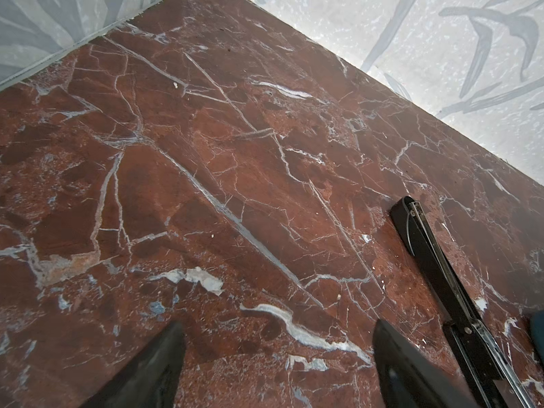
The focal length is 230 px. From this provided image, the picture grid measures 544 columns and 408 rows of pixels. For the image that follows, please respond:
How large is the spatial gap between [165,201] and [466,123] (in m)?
0.647

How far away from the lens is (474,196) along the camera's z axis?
1.301 feet

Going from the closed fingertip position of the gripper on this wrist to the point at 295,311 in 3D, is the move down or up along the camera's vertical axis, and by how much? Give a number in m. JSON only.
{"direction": "down", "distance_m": 0.038}

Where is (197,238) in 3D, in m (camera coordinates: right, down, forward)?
(-0.065, 0.028, 0.203)

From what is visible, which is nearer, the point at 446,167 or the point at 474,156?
the point at 446,167

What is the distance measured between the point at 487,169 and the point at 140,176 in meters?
0.622

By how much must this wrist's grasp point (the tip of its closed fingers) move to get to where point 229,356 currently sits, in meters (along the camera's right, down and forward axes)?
(-0.033, 0.056, 0.077)

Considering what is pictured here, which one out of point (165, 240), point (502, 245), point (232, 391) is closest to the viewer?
point (232, 391)

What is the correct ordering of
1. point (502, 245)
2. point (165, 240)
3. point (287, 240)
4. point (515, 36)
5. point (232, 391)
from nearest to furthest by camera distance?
point (232, 391), point (165, 240), point (287, 240), point (502, 245), point (515, 36)

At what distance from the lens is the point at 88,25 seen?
31.8 cm

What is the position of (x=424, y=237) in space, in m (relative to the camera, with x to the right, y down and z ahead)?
(0.178, 0.037, 0.263)

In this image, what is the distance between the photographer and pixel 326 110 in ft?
1.175

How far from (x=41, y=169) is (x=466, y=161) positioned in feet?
2.058

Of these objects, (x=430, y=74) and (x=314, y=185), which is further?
(x=430, y=74)

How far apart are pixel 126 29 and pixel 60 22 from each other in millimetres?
78

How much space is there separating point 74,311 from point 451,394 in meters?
0.202

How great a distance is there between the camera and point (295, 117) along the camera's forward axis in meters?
0.324

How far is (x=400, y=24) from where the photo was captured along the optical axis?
1.402ft

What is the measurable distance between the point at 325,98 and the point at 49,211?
0.363 metres

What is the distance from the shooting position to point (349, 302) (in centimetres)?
22.3

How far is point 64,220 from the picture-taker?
17.6cm

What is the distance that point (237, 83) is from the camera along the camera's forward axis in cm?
31.5

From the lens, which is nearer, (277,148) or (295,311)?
(295,311)

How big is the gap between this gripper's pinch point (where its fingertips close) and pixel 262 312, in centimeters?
10.5

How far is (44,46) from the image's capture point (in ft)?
0.913

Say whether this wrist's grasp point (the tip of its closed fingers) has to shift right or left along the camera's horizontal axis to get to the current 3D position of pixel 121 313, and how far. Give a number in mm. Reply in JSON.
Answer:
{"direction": "left", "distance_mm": 106}

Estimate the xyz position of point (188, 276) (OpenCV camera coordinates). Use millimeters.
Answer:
(-67, 55, 186)
